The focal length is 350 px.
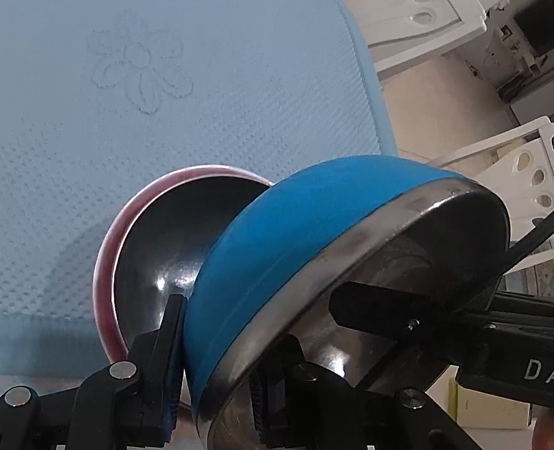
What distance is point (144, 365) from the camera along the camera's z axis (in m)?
0.078

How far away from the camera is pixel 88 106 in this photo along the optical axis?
0.210m

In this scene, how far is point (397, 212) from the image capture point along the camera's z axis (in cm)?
7.1

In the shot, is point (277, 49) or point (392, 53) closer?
point (277, 49)

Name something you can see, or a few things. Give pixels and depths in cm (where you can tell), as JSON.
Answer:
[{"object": "light blue mat", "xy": [83, 38], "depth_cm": 21.8}, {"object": "red bowl", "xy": [157, 245]}, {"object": "blue bowl", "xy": [309, 233], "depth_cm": 7.6}]

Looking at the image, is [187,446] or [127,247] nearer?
[127,247]

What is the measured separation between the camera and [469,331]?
0.284 ft

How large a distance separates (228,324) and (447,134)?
2.764 metres

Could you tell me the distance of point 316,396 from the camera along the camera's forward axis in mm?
72

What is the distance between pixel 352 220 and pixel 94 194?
18.4 centimetres

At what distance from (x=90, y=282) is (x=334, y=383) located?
0.549 ft

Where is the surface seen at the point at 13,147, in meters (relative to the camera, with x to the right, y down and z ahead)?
(-0.169, -0.051, 0.173)

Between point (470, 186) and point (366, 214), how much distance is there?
0.033m

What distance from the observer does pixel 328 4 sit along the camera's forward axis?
43.1 cm

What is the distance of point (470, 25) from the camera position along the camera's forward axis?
55.4 cm

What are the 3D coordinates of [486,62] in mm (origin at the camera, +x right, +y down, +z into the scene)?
(2747, -1956, 3446)

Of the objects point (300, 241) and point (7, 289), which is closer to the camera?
point (300, 241)

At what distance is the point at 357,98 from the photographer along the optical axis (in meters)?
0.385
